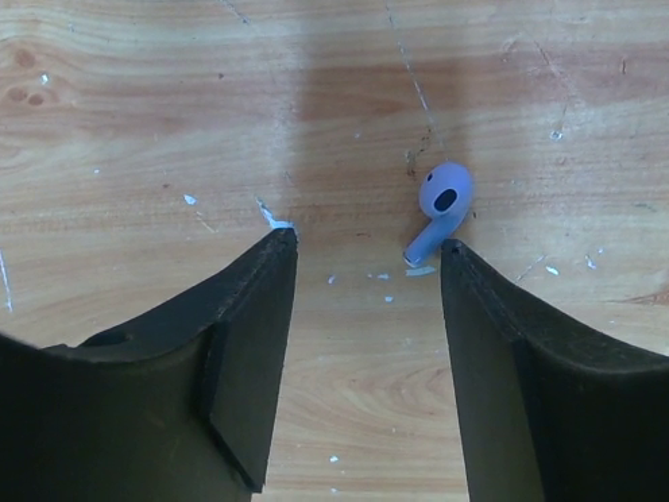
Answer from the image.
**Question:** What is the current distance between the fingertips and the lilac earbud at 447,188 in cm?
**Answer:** 3.0

